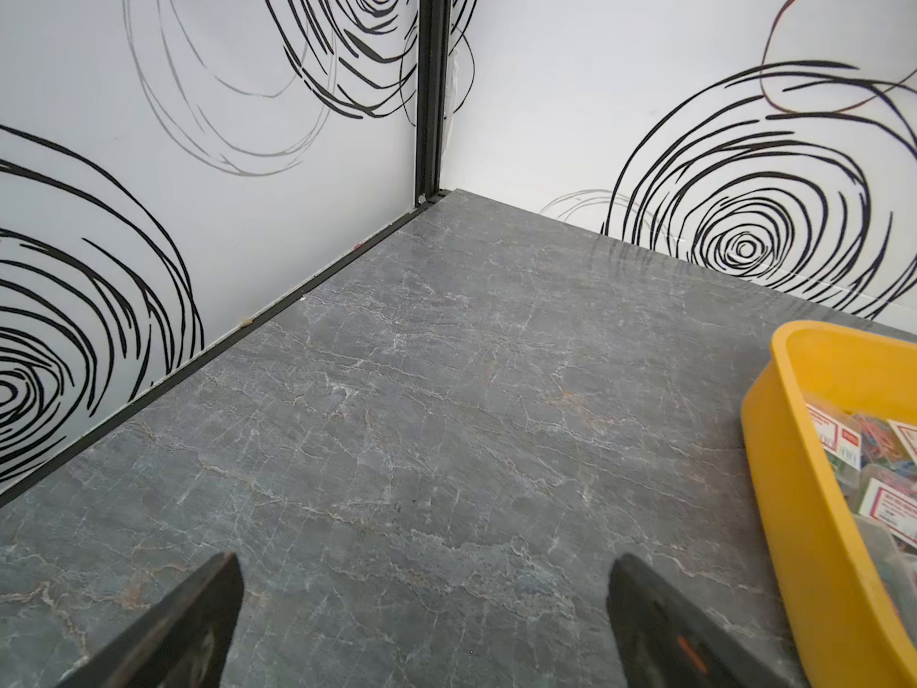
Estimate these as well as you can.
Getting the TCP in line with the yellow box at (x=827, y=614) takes eighteen centimetres right and nine centimetres down.
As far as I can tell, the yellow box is eighteen centimetres from the camera.
